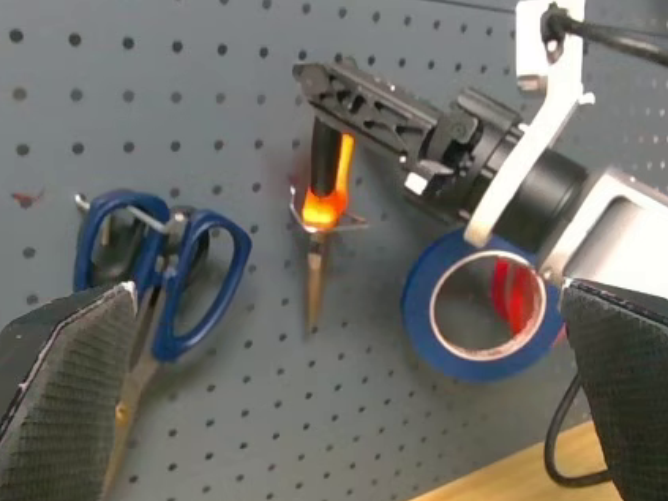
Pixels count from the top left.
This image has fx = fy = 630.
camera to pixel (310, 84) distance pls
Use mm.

About 297 mm

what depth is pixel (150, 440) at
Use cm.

About 37.3 cm

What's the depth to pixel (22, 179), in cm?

About 28.1 cm

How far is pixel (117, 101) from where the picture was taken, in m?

About 0.295 m

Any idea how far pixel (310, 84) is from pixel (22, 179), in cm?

About 14.3 cm

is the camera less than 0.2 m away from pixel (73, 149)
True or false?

False

